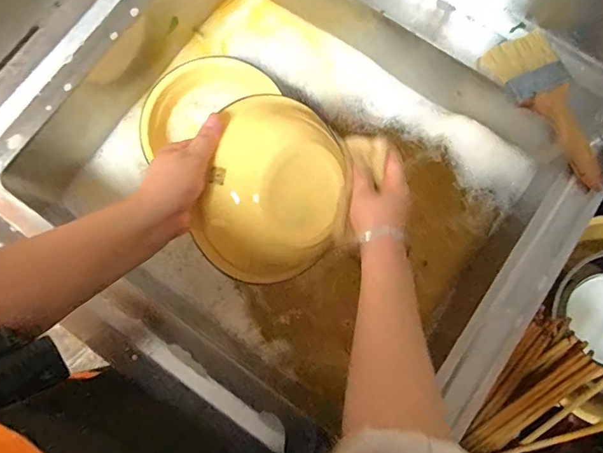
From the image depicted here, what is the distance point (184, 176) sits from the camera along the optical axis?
1.253 feet

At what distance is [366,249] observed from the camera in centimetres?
39.9

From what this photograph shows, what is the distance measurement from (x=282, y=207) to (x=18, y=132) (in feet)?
1.033

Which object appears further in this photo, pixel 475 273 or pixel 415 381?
pixel 475 273

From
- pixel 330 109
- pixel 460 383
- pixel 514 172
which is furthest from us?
pixel 330 109

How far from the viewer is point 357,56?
0.609m

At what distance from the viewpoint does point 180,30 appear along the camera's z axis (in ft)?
2.001

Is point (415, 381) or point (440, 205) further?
point (440, 205)

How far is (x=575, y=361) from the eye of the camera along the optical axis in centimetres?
44.0

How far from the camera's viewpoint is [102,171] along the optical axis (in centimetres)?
61.9

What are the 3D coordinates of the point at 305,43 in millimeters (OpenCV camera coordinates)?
(7, -261, 614)

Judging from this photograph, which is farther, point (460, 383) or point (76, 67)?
point (76, 67)

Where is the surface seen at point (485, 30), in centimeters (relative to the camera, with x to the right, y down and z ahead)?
(22.1, -23.5, 50.3)

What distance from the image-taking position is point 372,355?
1.155ft

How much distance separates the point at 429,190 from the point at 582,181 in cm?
19.2

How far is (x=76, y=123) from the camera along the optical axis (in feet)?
1.966

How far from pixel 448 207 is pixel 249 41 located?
37.3 cm

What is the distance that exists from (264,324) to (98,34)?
395mm

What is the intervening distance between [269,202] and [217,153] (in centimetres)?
6.7

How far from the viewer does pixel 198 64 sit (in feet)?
1.975

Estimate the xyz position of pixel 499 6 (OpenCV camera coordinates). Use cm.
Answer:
(22.7, -25.2, 47.9)

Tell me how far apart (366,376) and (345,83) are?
42.1 cm

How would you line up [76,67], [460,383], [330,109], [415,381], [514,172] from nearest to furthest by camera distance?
[415,381] → [460,383] → [76,67] → [514,172] → [330,109]
